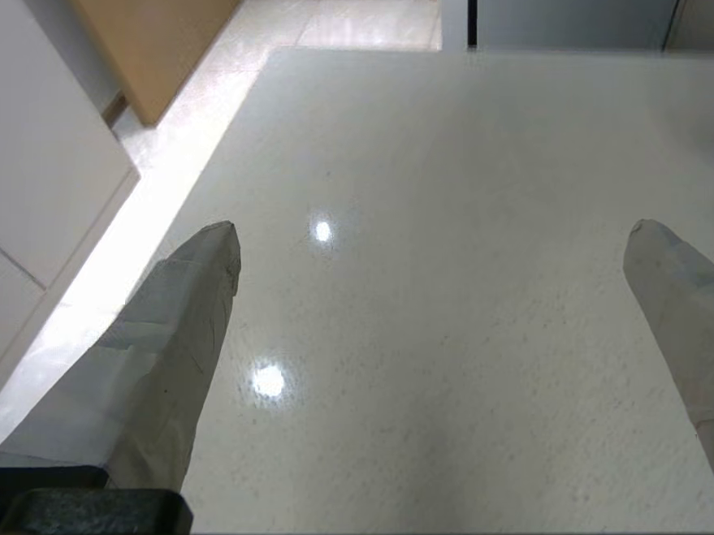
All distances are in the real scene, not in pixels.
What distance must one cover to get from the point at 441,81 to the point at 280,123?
18.6cm

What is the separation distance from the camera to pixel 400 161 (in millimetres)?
528

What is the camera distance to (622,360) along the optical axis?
378 mm

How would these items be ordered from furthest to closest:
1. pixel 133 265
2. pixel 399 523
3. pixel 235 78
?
pixel 235 78, pixel 133 265, pixel 399 523

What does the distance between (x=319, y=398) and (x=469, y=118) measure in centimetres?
32.7

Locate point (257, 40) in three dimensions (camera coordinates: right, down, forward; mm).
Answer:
(-387, -880, 2067)

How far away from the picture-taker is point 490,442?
362 millimetres

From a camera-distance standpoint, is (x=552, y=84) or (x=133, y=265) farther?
(x=133, y=265)

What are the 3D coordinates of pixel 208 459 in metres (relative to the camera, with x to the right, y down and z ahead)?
(-0.108, 0.140, 0.390)

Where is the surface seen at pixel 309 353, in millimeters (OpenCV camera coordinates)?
(-37, 69, 424)

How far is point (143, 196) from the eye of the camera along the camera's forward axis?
1647mm

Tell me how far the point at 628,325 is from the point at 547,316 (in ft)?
0.195

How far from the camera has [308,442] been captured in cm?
38.4

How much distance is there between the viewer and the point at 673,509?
319 mm

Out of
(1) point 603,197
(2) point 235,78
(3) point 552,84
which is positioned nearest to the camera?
(1) point 603,197

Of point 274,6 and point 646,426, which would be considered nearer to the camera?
point 646,426

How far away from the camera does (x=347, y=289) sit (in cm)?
45.3

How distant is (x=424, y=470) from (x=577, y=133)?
0.355m

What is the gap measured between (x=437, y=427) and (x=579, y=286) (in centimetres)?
16.3

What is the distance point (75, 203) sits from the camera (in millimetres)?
1469

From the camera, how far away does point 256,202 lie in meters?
0.531

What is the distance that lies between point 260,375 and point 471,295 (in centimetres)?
18.1

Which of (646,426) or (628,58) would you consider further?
(628,58)
